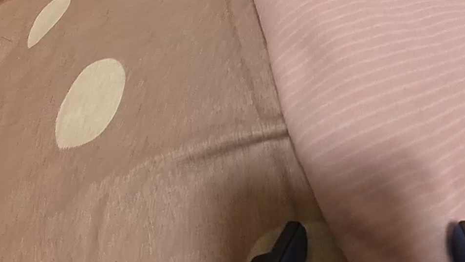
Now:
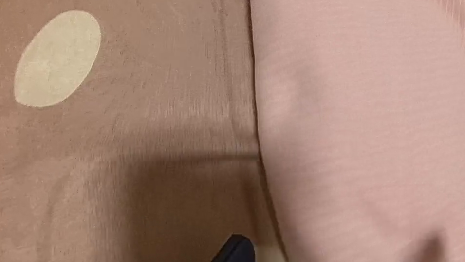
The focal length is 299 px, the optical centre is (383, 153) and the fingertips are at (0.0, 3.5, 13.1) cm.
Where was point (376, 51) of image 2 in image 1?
[386, 1]
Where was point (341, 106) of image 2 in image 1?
[356, 61]
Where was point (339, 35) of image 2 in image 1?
out of view
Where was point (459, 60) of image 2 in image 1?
out of view
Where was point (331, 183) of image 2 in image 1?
[359, 142]
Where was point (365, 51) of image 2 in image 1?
[374, 3]
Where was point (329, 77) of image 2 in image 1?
[338, 36]
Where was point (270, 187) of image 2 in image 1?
[301, 159]
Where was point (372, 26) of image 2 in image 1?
out of view
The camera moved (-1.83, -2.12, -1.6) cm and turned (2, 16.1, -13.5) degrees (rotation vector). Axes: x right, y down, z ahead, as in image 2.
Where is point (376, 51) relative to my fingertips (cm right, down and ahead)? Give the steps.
Same point in image 1: (386, 1)
Lens distortion: too large to triangulate
Depth ≈ 16.8 cm
Right of the camera ≈ -0.4 cm
Down from the camera ≈ -5.9 cm
Offset = (right, down, depth) - fingertips = (-0.4, -5.9, 16.8) - (0.0, 3.5, 13.1) = (-0.4, -9.4, 3.7) cm
Would closing now pinch that exact spot? no
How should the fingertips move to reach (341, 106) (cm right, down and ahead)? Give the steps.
Same point in image 1: (356, 61)
Lens distortion: small
Without the rotation = (356, 61) rotated by (-2, -16.1, 13.5) degrees = (291, 53)
Shift in y = 53 - 106 = -53 px
Pixels from centre = 53 - 153 = -100 px
Depth = (focal length × move down - pixels from centre × move ahead) / shift = (299 × (-2.12) - (-100) × (-1.6)) / (-53) = (-633.88 - 160) / (-53) = -793.88 / (-53) = 15.0 cm
Right of the camera = (x - centre x) × depth / focal length = (341 - 383) × 15.0 / 299 = -2.1 cm
Down from the camera = (y - centre y) × depth / focal length = (106 - 153) × 15.0 / 299 = -2.4 cm
Offset = (right, down, depth) - fingertips = (-2.1, -2.4, 15.0) - (0.0, 3.5, 13.1) = (-2.1, -5.9, 1.9) cm
Would closing now pinch that exact spot? no
